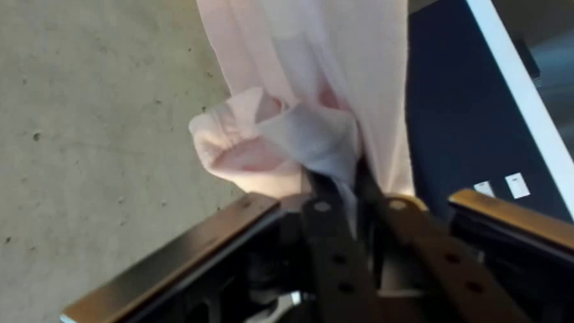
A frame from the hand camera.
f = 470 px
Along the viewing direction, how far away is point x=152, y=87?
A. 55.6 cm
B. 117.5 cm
A
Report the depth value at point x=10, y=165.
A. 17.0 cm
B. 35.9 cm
B
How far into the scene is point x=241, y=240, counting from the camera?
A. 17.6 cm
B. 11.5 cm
B
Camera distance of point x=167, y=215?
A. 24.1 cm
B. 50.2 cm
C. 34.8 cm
B
